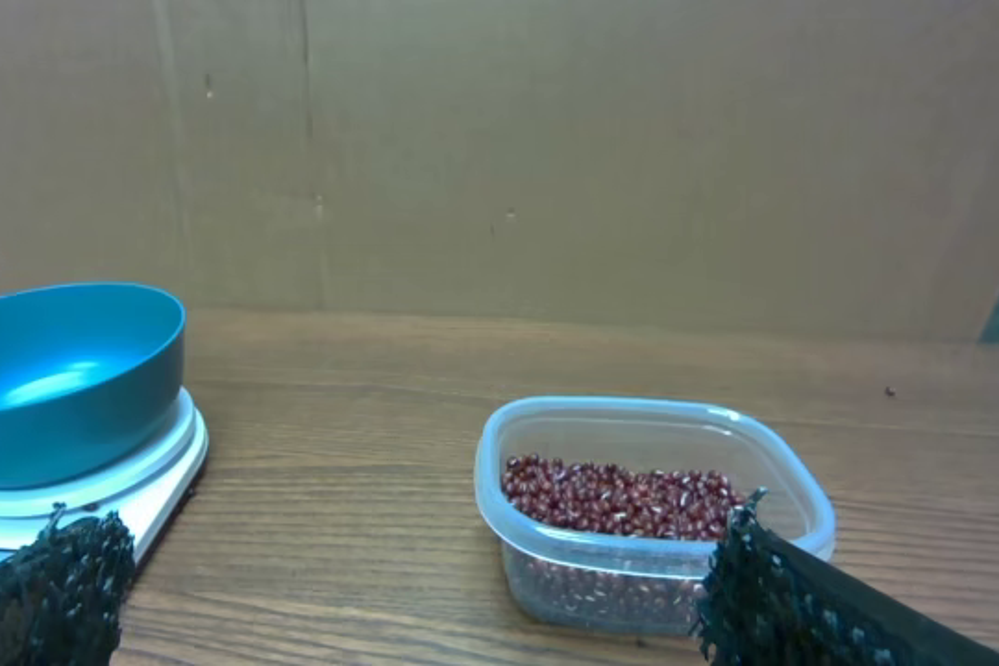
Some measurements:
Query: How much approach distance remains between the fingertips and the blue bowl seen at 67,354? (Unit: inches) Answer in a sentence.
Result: Depth-wise, along the approach, the blue bowl seen at 67,354 lies in front of the fingers by 11.9 in.
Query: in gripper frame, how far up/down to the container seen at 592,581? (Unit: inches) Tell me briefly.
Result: Move 5.4 in down.
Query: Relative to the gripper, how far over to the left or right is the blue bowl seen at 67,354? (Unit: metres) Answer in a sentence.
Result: The TCP must translate sideways to align with the blue bowl seen at 67,354, by 0.256 m to the left.
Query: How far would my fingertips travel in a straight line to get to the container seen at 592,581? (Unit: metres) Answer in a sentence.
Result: The gap from the gripper tips to the container seen at 592,581 is around 0.197 m.
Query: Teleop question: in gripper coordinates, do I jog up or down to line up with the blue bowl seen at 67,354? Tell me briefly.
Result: The gripper should go down.
